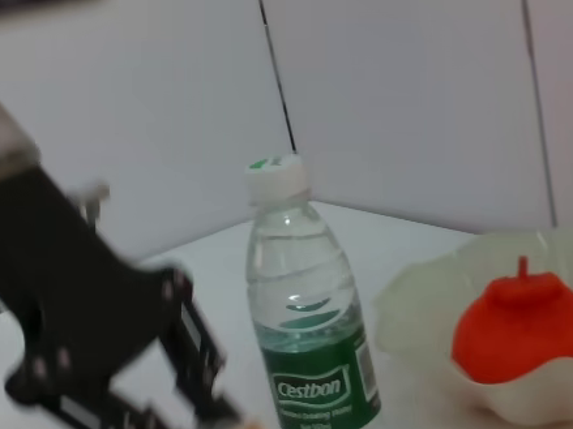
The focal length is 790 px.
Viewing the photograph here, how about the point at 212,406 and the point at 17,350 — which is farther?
the point at 17,350

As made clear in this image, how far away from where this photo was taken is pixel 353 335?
0.422 m

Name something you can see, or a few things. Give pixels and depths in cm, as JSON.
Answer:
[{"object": "bottle", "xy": [312, 346], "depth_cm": 41.5}, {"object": "orange", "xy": [518, 318], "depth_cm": 45.3}]

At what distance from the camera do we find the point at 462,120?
0.760m

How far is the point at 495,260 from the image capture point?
1.907 feet

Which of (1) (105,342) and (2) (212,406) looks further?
(2) (212,406)

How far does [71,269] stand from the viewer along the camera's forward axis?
1.005 feet

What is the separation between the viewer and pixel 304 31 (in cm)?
93.1

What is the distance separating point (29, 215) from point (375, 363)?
323 millimetres

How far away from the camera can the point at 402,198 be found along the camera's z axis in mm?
887

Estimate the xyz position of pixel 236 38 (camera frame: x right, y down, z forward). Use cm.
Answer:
(-6.1, -21.8, 98.0)

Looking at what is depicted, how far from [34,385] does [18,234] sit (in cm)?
5.8

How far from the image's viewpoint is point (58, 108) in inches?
34.87

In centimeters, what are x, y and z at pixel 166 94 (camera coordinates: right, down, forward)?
(-14.4, -14.4, 94.7)

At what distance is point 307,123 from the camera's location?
99.8cm

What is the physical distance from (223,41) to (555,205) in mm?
461

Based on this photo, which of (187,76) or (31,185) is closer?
(31,185)

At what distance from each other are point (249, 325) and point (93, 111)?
36.4 cm
